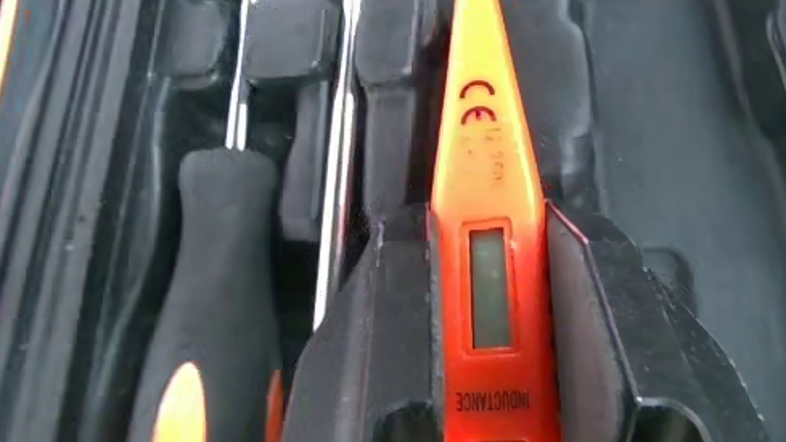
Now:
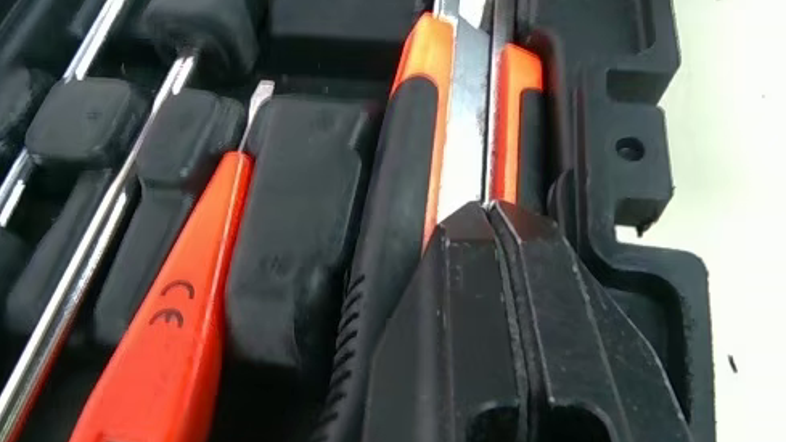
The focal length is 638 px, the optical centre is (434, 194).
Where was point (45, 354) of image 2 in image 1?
[333, 256]
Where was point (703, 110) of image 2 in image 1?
out of view
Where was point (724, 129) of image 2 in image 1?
out of view
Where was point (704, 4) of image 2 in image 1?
out of view
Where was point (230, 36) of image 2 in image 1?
out of view
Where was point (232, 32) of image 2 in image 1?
out of view
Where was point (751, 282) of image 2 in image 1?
out of view
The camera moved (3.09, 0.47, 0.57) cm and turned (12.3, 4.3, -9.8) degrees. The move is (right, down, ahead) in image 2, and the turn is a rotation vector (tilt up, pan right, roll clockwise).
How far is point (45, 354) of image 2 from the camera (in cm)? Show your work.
Match in image 1: (333, 256)
Lens distortion: small
Without the rotation = (333, 256) rotated by (-12.3, -4.3, 9.8) degrees = (256, 377)
Shift in x = 256 − 45 = 211 px
Pixels from centre = 256 − 434 = -178 px
Depth = (focal length × move right − pixels from centre × move ahead) / shift = (638 × 3.09 − (-178) × 0.57) / 211 = (1971.42 − (-101.46)) / 211 = 2072.88 / 211 = 9.8 cm
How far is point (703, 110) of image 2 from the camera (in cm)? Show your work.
Match in image 1: out of view, so can't triangulate
Estimated depth ≈ 13.8 cm
